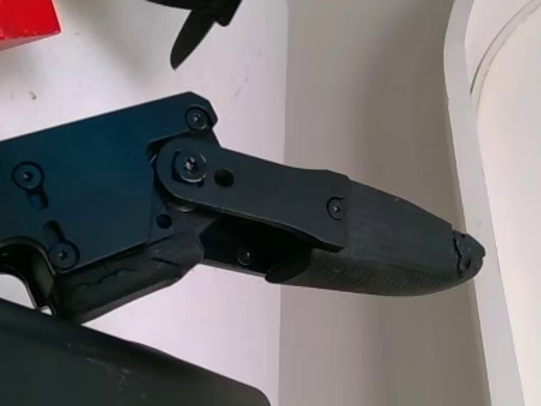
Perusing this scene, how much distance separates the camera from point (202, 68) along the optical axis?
590 millimetres

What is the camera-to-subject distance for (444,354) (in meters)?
0.660

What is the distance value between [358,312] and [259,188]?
0.649 m

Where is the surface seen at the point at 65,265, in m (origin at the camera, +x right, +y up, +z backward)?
(-0.029, -0.009, -0.076)

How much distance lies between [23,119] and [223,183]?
0.827 ft

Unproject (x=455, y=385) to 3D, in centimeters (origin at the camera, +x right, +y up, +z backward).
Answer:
(21.3, -21.1, -63.8)

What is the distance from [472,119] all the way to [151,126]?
28.60 inches

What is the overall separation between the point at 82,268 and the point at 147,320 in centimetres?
34.8

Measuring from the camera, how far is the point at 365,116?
2.923ft

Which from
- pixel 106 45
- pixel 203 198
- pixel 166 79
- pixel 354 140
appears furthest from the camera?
pixel 354 140

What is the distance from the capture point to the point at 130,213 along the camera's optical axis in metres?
0.082

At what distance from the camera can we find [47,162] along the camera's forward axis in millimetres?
79

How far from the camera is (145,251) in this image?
0.273 feet

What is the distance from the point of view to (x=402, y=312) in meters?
0.700

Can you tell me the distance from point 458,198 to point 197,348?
403mm

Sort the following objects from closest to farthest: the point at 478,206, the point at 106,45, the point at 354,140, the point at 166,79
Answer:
1. the point at 106,45
2. the point at 166,79
3. the point at 478,206
4. the point at 354,140

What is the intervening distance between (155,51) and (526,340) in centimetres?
55.6

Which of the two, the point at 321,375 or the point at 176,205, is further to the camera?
the point at 321,375

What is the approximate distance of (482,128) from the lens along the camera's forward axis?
2.900 ft

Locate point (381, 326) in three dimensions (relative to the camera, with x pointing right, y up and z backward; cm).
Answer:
(13.8, -15.5, -69.6)

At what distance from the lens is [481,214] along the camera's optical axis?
0.683 meters

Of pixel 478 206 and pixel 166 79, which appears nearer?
pixel 166 79

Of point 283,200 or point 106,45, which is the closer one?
point 283,200
